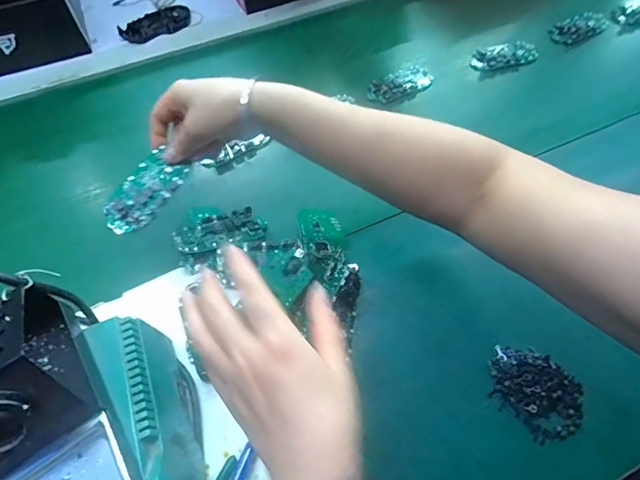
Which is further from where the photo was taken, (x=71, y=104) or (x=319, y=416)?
(x=71, y=104)

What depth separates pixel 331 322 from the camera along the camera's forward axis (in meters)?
0.27

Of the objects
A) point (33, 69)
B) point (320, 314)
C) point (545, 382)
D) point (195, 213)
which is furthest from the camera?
point (33, 69)

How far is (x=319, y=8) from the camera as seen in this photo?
0.67 meters

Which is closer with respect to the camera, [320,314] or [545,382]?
[320,314]

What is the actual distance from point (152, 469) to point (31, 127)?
51.8cm

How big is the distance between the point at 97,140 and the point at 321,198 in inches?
14.13

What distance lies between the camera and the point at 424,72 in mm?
578

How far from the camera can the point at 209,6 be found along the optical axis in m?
0.66

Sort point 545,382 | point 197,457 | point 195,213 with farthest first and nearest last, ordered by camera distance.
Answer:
point 195,213 > point 545,382 > point 197,457

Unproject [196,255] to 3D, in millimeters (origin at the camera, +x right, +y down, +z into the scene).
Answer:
(-122, 16, 391)

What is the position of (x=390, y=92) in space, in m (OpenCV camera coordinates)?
(0.096, -0.202, 0.542)

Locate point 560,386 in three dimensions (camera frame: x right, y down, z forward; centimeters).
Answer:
(21.4, 13.1, 35.2)

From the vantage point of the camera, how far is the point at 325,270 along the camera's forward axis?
0.37m

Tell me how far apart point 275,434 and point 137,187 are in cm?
26.8

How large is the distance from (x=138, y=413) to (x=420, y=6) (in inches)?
28.91

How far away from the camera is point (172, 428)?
28.8cm

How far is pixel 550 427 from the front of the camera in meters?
0.34

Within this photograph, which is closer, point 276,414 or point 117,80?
point 276,414

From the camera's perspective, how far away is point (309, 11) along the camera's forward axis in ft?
2.19

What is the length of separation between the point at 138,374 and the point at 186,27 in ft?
1.88

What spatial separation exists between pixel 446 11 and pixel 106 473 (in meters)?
0.79

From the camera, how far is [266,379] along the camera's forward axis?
227 millimetres
